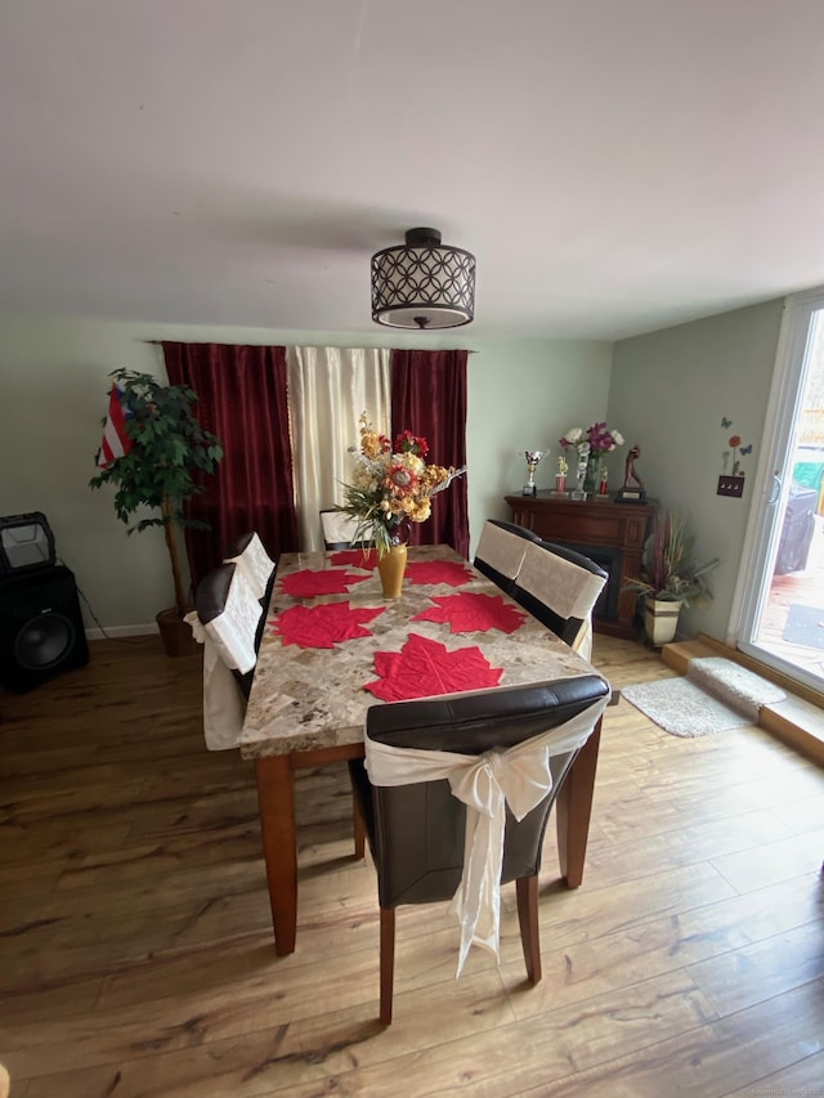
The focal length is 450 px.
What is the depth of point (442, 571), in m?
2.389
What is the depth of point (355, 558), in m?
2.597
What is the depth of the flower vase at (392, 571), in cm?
197.8
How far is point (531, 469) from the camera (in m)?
3.652
